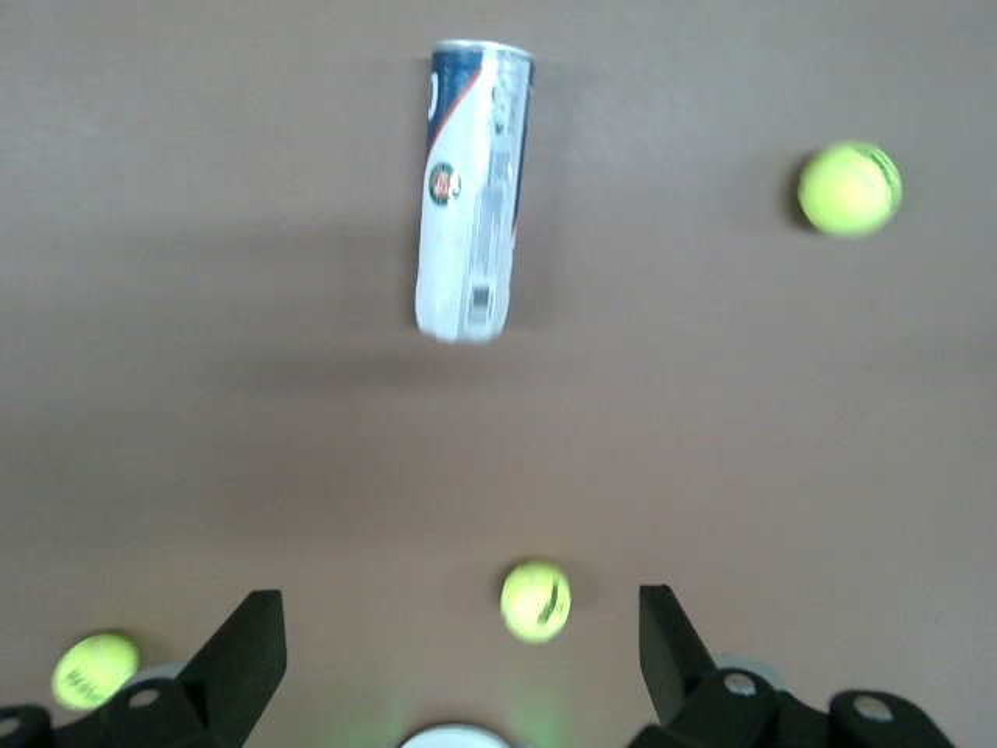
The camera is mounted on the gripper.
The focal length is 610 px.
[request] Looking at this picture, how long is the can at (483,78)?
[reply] roughly 210 millimeters
